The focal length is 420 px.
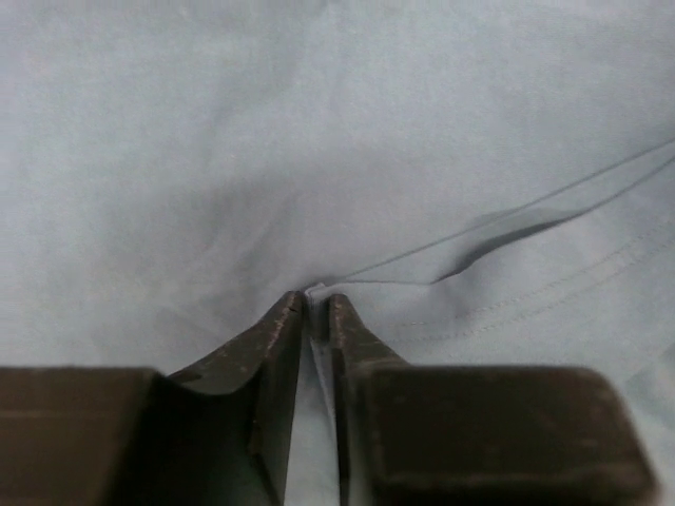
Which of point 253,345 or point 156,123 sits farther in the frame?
point 156,123

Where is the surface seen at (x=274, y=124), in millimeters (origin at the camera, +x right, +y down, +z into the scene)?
(-19, -46, 144)

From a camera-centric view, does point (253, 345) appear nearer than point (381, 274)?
Yes

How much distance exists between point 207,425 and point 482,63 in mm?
147

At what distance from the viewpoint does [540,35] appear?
14.4 centimetres

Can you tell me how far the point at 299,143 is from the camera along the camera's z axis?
146 mm

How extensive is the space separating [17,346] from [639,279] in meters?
0.24

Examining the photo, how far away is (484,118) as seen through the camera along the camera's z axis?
14.8cm

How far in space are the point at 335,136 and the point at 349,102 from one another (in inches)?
0.49

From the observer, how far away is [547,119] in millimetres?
149

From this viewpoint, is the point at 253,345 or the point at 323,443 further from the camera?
the point at 323,443

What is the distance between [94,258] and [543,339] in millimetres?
172

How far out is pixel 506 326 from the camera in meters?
0.16

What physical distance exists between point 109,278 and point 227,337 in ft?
0.16

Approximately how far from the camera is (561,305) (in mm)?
159

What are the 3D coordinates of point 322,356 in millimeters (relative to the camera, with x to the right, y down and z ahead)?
(-3, 38, 157)

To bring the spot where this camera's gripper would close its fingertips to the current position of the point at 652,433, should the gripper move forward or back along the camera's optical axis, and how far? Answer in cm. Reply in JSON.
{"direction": "forward", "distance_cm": 2.1}

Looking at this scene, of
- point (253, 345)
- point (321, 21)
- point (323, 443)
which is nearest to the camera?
point (253, 345)

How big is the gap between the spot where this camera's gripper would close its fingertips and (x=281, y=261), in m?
0.02

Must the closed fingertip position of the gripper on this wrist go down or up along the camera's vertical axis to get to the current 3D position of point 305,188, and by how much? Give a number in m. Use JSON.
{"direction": "up", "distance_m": 0.041}

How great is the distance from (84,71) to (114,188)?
1.56 inches

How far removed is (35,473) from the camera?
0.03 m

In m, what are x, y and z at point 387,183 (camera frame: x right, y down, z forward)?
(0.021, -0.026, 0.149)

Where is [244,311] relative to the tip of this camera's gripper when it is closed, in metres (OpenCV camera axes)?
(-0.026, 0.003, 0.004)

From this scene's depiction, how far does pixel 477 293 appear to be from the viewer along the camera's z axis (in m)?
0.16

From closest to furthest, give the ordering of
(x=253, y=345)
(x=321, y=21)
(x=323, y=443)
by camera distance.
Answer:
(x=253, y=345)
(x=321, y=21)
(x=323, y=443)

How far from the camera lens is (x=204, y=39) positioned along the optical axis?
0.455 feet
